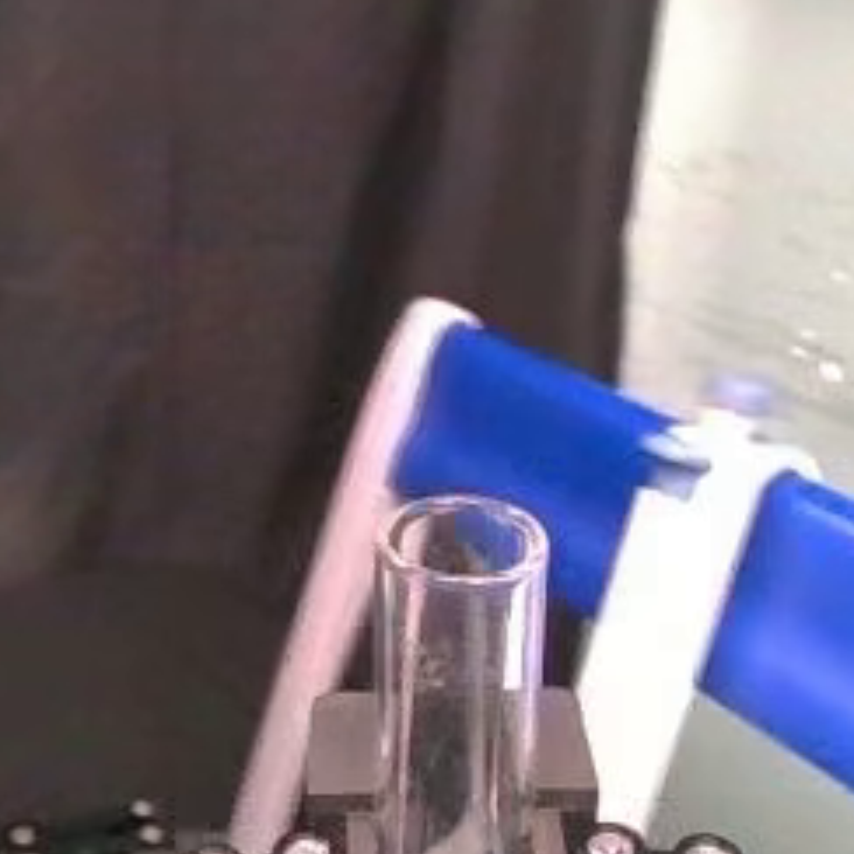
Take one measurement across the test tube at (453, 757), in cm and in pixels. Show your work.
Real span ≈ 1.5 cm
Edges: (383, 755), (530, 760)
Span in the image = √((530 - 383)² + (760 - 755)²) = 147 px
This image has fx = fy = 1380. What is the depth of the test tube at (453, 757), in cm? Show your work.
Distance = focal length × real span / span in the image = 1380 × 1.5 / 147 = 14.1 cm
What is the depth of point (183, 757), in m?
0.70
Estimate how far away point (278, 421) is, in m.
0.90
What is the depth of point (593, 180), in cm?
89.1
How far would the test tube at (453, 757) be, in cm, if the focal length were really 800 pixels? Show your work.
Distance = focal length × real span / span in the image = 800 × 1.5 / 147 = 8.2 cm
